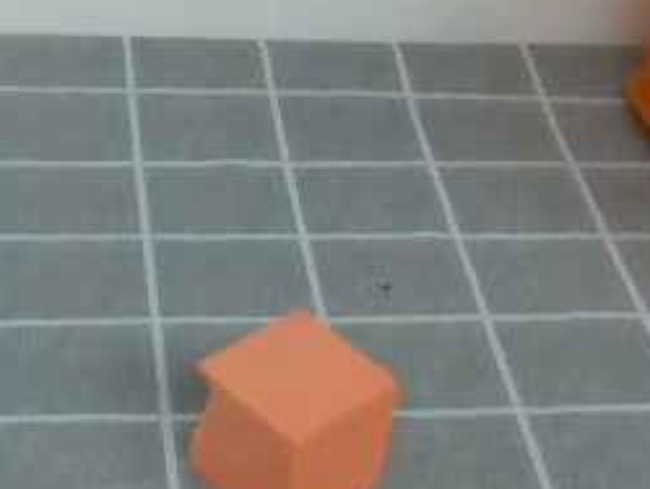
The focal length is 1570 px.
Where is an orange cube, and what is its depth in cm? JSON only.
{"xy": [297, 417], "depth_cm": 37.7}
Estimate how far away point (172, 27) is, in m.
0.584
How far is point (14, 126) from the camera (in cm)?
53.5
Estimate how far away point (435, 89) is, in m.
0.569
